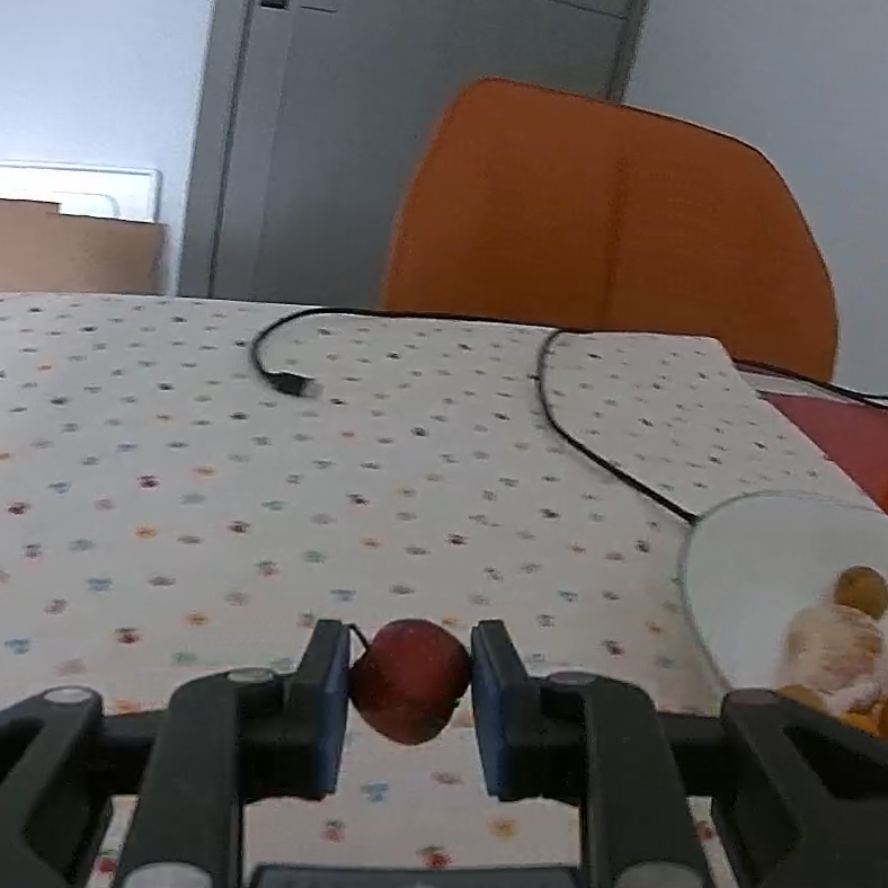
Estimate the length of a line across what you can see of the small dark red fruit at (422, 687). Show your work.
True size ≈ 1.7 cm
Edges: (366, 649), (453, 709)
Size in the image = √((453 - 366)² + (709 - 649)²) = 106 px
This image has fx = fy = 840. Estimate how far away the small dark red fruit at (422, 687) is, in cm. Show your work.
Depth = focal length · true size / size in the image = 840 · 1.7 / 106 = 13.5 cm
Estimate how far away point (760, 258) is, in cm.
79.0
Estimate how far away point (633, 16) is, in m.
1.613
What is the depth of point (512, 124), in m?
0.721
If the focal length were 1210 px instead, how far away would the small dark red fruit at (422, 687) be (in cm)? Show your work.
Depth = focal length · true size / size in the image = 1210 · 1.7 / 106 = 19.4 cm
